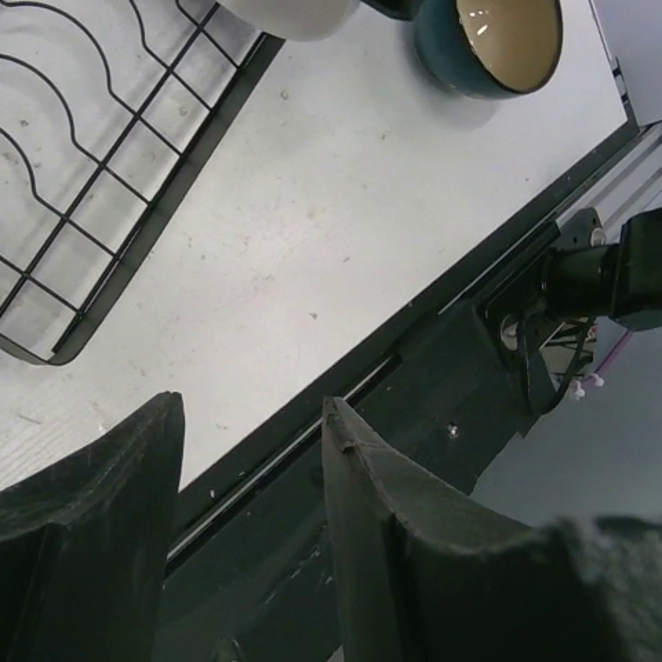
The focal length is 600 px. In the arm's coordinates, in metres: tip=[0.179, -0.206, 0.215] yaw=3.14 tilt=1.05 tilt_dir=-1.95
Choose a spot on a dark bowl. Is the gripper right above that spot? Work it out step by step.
Dark bowl: at (513, 48)
Going straight down, the gripper lands at: (58, 384)
Gap right in the picture: about 0.328 m
Gap up in the picture: about 0.263 m
Picture right, in the arm's axes = (cos(yaw), sin(yaw)) = (cos(3.14), sin(3.14)) = (-1.000, 0.002)
Picture up, in the arm's axes = (-sin(yaw), cos(yaw)) = (-0.002, -1.000)
Move = gap right * picture right + gap up * picture up = 0.328 * (-1.000, 0.002) + 0.263 * (-0.002, -1.000) = (-0.329, -0.262) m
New position = tip + move = (0.179, -0.206) + (-0.329, -0.262) = (-0.150, -0.468) m
Distance to move = sqrt((-0.329)^2 + (-0.262)^2) = 0.421 m
Lined up (within 0.02 m)? 0.421 >= 0.02, so no
